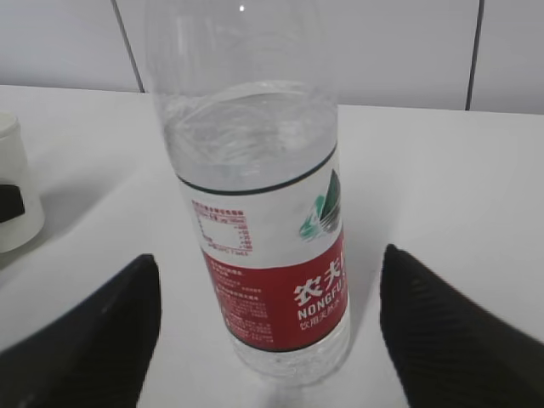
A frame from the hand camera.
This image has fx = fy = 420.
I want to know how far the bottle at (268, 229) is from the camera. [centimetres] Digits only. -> 14.5
